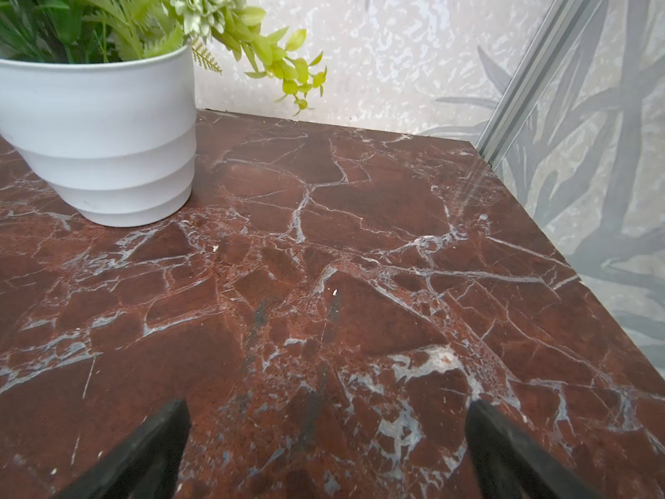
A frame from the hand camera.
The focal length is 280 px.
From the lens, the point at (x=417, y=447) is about 159mm away.
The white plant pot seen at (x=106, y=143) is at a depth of 162mm.
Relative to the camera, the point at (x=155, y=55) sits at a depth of 171mm.
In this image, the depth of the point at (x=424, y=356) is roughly 197mm.
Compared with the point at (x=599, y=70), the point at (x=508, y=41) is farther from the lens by 52mm.
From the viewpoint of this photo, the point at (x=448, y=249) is 276mm away.
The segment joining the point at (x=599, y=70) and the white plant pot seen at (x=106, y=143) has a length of 491mm.
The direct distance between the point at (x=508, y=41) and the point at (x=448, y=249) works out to 310mm.
